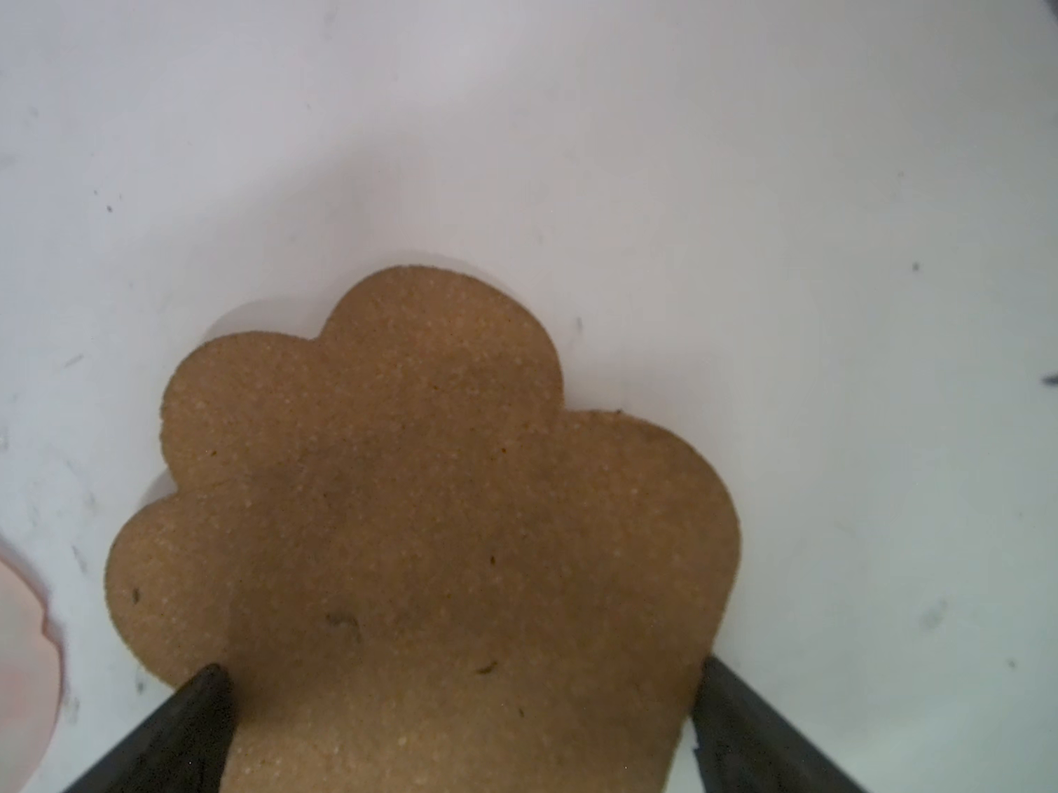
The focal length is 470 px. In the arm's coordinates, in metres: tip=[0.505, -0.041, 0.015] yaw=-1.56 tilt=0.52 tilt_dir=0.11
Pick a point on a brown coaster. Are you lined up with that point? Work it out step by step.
Brown coaster: pixel (447, 562)
Where the gripper would land: (462, 684)
Gap right in the picture ≈ -0.003 m
Gap up in the picture ≈ 0.025 m
Picture right, in the arm's axes = (cos(yaw), sin(yaw)) = (cos(-1.56), sin(-1.56)) = (0.011, -1.000)
Picture up, in the arm's axes = (-sin(yaw), cos(yaw)) = (1.000, 0.011)
Move = gap right × picture right + gap up × picture up = -0.003 × (0.011, -1.000) + 0.025 × (1.000, 0.011) = (0.025, 0.003) m
Goal = tip + move = (0.505, -0.041) + (0.025, 0.003) = (0.530, -0.038) m
Length of the move = √(0.025² + 0.003²) = 0.025 m
Lined up (within 0.02 m)? 0.025 ≥ 0.02, so no
